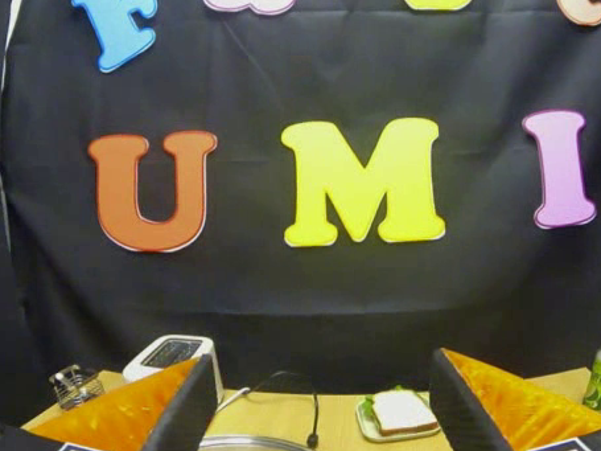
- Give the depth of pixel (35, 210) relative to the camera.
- 89.0 cm or so.
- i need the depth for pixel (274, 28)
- It's 84.7 cm away.
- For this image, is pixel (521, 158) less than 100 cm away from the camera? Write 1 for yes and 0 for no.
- 1
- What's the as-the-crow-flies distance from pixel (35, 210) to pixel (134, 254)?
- 29.2 cm
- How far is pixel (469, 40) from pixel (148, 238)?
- Somewhere around 89.9 cm.
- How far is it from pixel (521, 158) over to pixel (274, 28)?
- They're about 64.8 cm apart.
